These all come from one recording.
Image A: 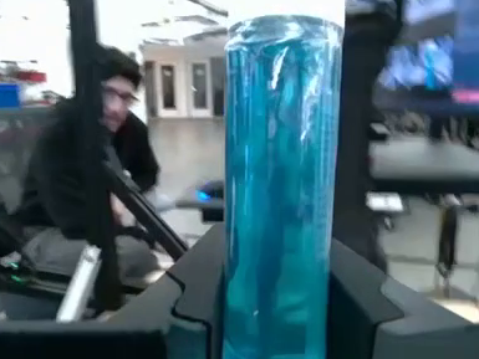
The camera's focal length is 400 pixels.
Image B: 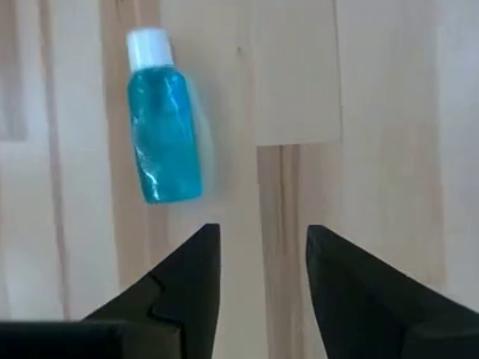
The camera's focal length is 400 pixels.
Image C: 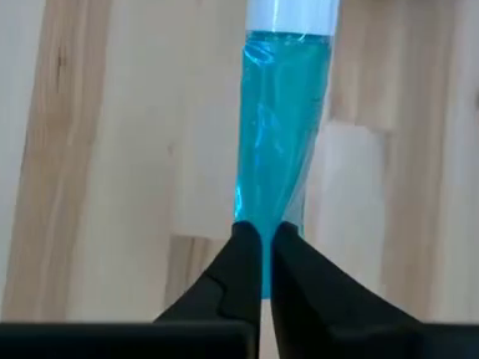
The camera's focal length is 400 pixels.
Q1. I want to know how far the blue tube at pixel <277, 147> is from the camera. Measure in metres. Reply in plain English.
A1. In camera coordinates, the blue tube at pixel <277, 147> has a depth of 0.100 m.

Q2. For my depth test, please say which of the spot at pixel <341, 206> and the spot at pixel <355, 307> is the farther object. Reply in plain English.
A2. Measured from the camera, the farther of the spot at pixel <341, 206> and the spot at pixel <355, 307> is the spot at pixel <341, 206>.

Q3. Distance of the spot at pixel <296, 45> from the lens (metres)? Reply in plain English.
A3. The spot at pixel <296, 45> is at a depth of 0.096 m.

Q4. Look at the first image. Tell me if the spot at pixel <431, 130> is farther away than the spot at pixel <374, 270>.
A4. yes

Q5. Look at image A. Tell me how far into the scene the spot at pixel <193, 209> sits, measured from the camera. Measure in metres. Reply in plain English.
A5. Seen from the camera, the spot at pixel <193, 209> lies at a depth of 0.962 m.

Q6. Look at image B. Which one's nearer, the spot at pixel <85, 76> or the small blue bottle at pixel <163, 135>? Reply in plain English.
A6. In the depth comparison of the spot at pixel <85, 76> and the small blue bottle at pixel <163, 135>, the closer one is the small blue bottle at pixel <163, 135>.

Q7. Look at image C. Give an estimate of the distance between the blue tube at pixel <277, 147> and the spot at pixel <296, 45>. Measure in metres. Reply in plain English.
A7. The real-world distance between the blue tube at pixel <277, 147> and the spot at pixel <296, 45> is approximately 0.025 m.

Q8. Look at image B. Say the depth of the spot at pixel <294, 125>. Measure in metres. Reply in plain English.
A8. The spot at pixel <294, 125> lies at roughly 0.205 m from the camera.

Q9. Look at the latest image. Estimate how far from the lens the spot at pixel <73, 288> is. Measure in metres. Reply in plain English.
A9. The depth of the spot at pixel <73, 288> is 0.230 m.

